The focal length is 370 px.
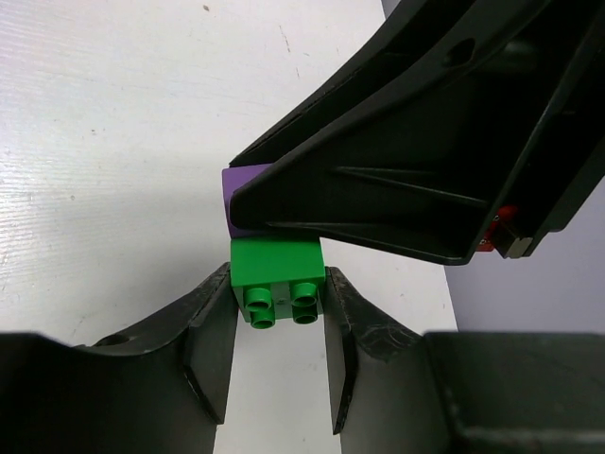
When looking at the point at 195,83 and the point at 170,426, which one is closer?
the point at 170,426

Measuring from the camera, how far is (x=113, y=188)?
279 mm

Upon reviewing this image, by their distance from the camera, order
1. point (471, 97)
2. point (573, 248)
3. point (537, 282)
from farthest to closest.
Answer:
1. point (537, 282)
2. point (573, 248)
3. point (471, 97)

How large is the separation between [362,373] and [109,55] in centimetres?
32.6

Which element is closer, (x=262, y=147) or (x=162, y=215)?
(x=262, y=147)

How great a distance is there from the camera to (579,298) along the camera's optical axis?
553mm

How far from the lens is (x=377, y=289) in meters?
0.487

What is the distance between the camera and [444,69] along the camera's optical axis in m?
0.091

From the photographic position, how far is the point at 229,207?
0.128 metres

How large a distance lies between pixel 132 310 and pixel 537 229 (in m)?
0.259

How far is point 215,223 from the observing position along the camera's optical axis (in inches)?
13.21

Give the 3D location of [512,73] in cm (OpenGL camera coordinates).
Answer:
(5.4, 3.9, -9.2)

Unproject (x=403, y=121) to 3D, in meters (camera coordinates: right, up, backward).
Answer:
(0.030, 0.031, -0.103)

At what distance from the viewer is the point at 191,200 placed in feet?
1.058

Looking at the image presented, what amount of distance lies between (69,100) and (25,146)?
4.7 centimetres

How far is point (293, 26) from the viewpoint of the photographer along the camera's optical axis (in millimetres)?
467

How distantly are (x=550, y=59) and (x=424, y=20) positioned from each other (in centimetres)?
3.9

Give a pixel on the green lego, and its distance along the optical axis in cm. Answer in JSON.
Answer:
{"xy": [277, 270], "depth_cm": 12.9}
